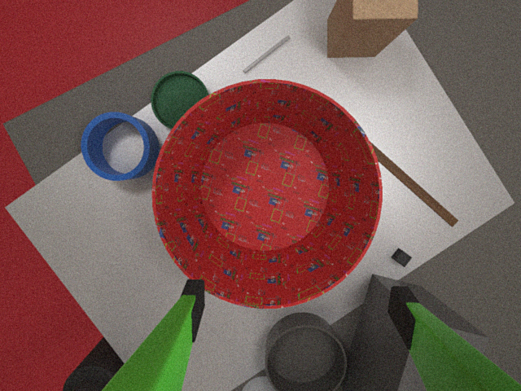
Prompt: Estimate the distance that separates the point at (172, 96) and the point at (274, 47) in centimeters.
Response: 16.2 centimeters

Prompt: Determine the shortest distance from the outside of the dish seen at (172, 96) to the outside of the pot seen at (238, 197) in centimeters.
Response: 3.1 centimeters

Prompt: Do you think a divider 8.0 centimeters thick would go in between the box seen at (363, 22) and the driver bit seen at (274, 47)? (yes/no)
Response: no

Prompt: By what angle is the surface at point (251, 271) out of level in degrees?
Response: 79 deg

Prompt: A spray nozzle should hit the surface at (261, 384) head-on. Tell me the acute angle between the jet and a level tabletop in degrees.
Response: 1 deg

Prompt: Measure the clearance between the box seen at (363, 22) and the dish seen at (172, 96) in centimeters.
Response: 17.8 centimeters

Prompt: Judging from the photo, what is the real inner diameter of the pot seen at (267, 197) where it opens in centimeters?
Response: 24.3 centimeters

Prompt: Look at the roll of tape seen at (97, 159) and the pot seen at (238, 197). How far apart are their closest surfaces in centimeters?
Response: 5.7 centimeters

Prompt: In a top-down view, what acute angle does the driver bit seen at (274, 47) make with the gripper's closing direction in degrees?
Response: 39 deg

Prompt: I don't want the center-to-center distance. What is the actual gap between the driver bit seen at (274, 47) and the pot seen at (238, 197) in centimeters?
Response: 6.9 centimeters

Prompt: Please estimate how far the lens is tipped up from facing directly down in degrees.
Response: 5 deg

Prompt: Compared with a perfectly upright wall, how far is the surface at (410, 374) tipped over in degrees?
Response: 90 deg

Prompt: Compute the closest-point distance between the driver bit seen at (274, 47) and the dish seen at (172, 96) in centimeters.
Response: 5.9 centimeters

